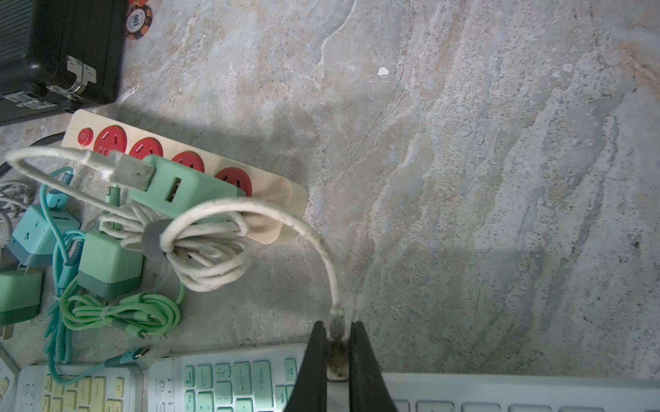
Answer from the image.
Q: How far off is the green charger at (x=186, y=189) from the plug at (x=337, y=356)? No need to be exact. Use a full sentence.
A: The vector from the plug at (x=337, y=356) to the green charger at (x=186, y=189) has a length of 4 in.
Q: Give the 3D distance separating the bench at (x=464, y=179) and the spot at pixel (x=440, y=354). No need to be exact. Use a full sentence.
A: A straight line from the bench at (x=464, y=179) to the spot at pixel (x=440, y=354) would be 4 in long.
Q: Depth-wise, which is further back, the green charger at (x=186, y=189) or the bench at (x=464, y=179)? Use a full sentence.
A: Checking the green charger at (x=186, y=189) against the bench at (x=464, y=179), the farther from the camera turns out to be the bench.
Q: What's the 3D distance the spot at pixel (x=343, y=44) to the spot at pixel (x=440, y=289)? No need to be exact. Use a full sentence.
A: Measured in 3D, the distance from the spot at pixel (x=343, y=44) to the spot at pixel (x=440, y=289) is 8 in.
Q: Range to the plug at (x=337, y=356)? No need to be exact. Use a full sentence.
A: The distance from the camera to the plug at (x=337, y=356) is 3 in.
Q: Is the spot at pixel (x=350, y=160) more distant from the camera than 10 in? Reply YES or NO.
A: NO
